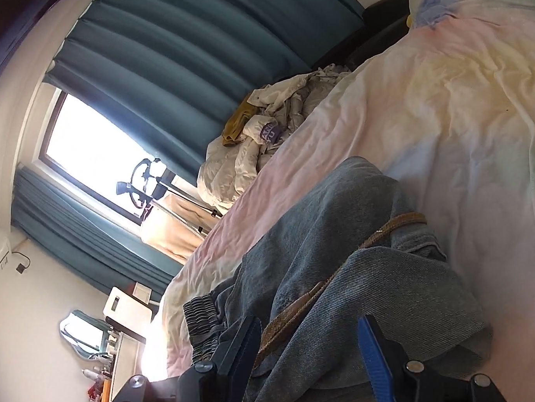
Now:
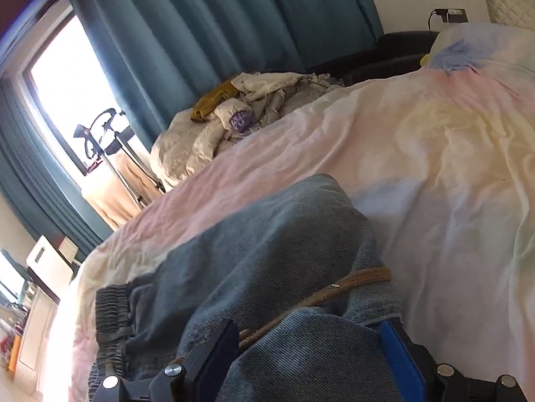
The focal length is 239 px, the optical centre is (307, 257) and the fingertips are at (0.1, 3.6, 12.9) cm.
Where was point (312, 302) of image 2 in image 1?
[363, 247]
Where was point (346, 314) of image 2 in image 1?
[391, 250]
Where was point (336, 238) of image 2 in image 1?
[373, 201]
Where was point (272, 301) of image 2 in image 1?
[334, 260]
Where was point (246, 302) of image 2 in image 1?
[315, 263]
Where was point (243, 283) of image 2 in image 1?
[310, 251]
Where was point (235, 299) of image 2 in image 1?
[307, 264]
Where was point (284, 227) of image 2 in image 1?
[331, 203]
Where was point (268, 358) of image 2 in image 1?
[338, 292]
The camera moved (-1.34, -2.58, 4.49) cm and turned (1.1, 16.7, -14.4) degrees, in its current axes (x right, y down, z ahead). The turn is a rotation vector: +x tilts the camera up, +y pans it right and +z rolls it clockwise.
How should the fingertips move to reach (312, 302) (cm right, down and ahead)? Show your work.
Match in image 1: (363, 247)
Lens distortion: small
Without the rotation = (363, 247) rotated by (-1.1, -16.7, 14.4) degrees = (293, 257)
Parallax in y = 257 − 302 = -45 px
Pixels from centre = 257 − 257 = 0 px
Depth = (focal length × move down − pixels from centre × move ahead) ÷ parallax = (239 × (-2.58) − 0 × 4.49) ÷ (-45) = (-616.62 − 0) ÷ (-45) = -616.62 ÷ (-45) = 13.7 cm
Right of the camera = (x − centre x) × depth ÷ focal length = (312 − 307) × 13.7 ÷ 239 = 0.3 cm
Down from the camera = (y − centre y) × depth ÷ focal length = (302 − 257) × 13.7 ÷ 239 = 2.6 cm
Offset = (right, down, depth) − fingertips = (0.3, 2.6, 13.7) − (0.1, 3.6, 12.9) = (0.2, -1.0, 0.8) cm
Between the fingers? maybe
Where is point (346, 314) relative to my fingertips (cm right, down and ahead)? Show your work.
Match in image 1: (391, 250)
Lens distortion: small
Without the rotation = (391, 250) rotated by (-1.1, -16.7, 14.4) degrees = (317, 266)
Parallax in y = 266 − 314 = -48 px
Pixels from centre = 266 − 257 = 9 px
Depth = (focal length × move down − pixels from centre × move ahead) ÷ parallax = (239 × (-2.58) − 9 × 4.49) ÷ (-48) = (-616.62 − 40.41) ÷ (-48) = -657.03 ÷ (-48) = 13.7 cm
Right of the camera = (x − centre x) × depth ÷ focal length = (346 − 307) × 13.7 ÷ 239 = 2.2 cm
Down from the camera = (y − centre y) × depth ÷ focal length = (314 − 257) × 13.7 ÷ 239 = 3.3 cm
Offset = (right, down, depth) − fingertips = (2.2, 3.3, 13.7) − (0.1, 3.6, 12.9) = (2.1, -0.3, 0.8) cm
Between the fingers? maybe
